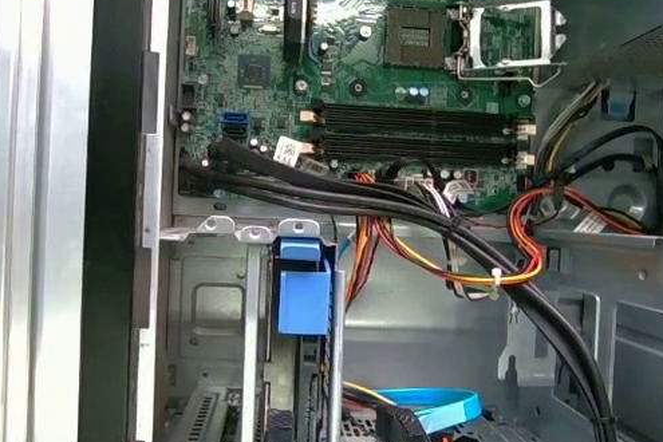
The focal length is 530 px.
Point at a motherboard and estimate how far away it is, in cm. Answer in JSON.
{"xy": [327, 38], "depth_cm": 36.1}
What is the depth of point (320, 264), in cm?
23.1
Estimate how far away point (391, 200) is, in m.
0.30
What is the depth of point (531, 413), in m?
0.36
